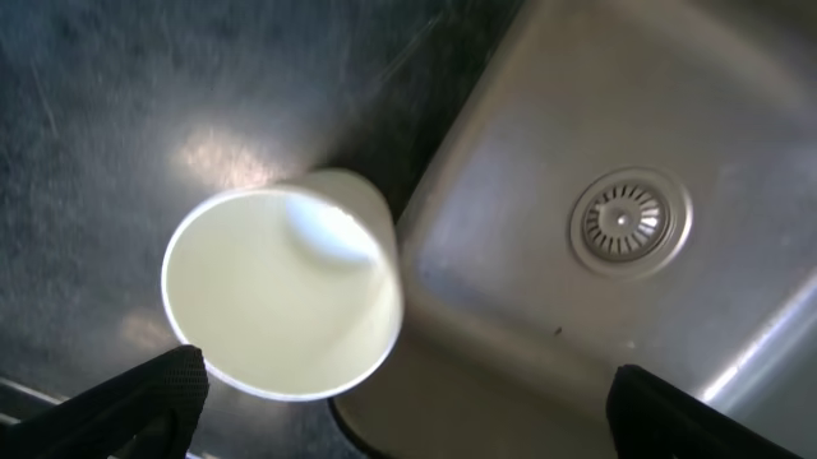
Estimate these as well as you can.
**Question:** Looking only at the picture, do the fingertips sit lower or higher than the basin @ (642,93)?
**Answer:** lower

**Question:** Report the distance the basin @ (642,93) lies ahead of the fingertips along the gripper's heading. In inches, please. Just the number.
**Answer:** 4.9

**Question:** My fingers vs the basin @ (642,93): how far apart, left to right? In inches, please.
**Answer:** right by 3.7

